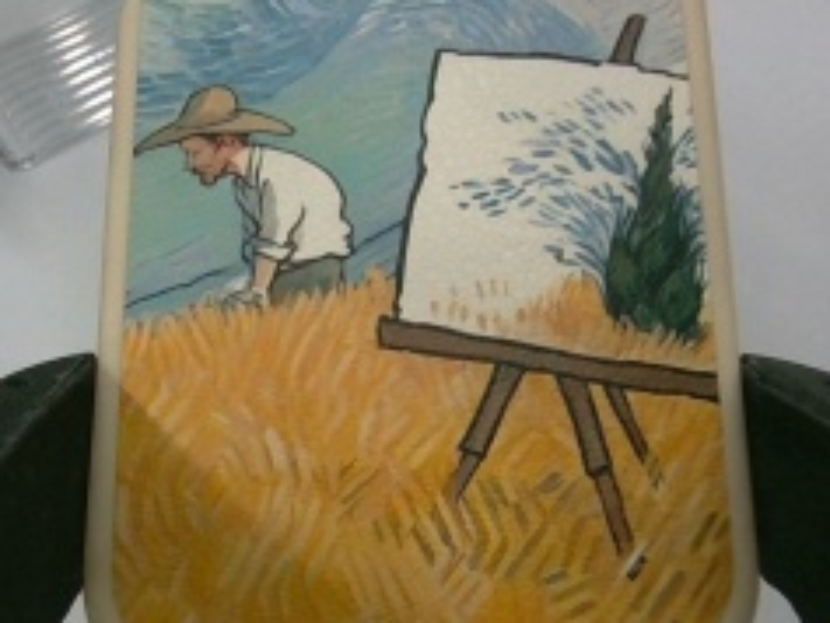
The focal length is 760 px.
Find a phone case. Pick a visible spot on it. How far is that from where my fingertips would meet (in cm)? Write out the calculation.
Where the fingertips would meet: pixel (408, 390), depth ≈ 11.2 cm
Phone case: pixel (418, 516), depth ≈ 8.2 cm
Forward = object depth - fingertip depth = 8.2 - 11.2 = -3.0 cm
Right of the fingertips ≈ -0.1 cm
Down from the fingertips ≈ 1.2 cm
Straight-line distance = √(forward² + right² + down²) = √((-3.0)² + (-0.1)² + 1.2²) = 3.2 cm
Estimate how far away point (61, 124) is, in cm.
29.7
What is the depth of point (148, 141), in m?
0.086
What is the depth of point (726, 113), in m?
0.270
